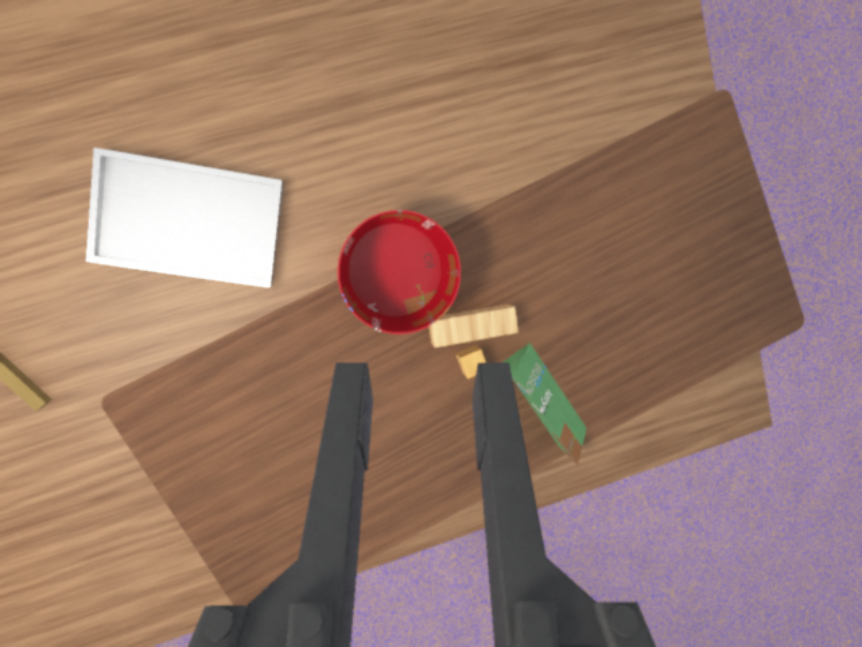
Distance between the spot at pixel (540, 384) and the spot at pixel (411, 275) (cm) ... 16.2 centimetres
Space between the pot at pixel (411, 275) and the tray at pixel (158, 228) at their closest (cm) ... 6.2 centimetres
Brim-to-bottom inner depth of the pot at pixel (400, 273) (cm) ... 5.5 centimetres
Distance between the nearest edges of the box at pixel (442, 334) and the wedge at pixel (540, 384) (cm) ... 2.3 centimetres
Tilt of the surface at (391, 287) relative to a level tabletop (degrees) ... 0 degrees
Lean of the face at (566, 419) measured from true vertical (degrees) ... 39 degrees
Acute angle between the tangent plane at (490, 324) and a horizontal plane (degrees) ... 0 degrees
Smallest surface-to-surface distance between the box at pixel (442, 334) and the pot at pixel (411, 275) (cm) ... 0.7 centimetres
